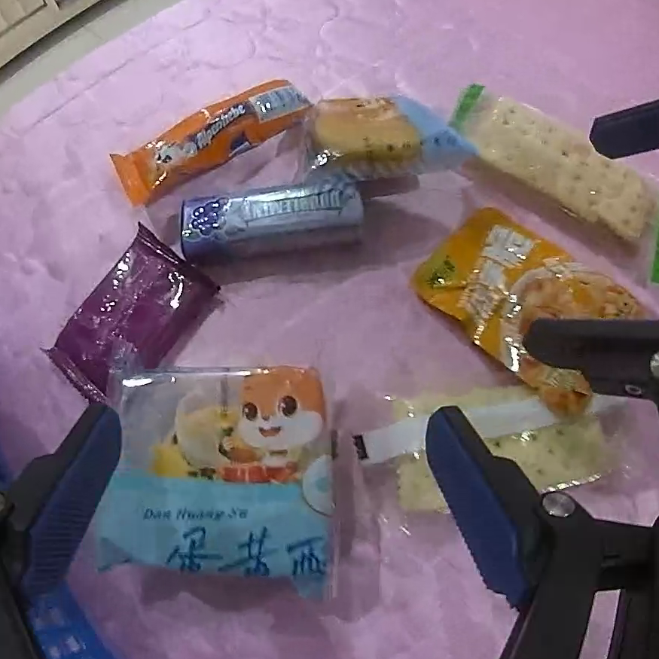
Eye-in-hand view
At its longest, the purple pack at (152,293) measures roughly 0.074 meters.
Of the blue pack at (219,483) and the purple pack at (152,293), the camera is farther from the purple pack.
The camera is separated from the orange pack at (232,126) by 0.219 meters.
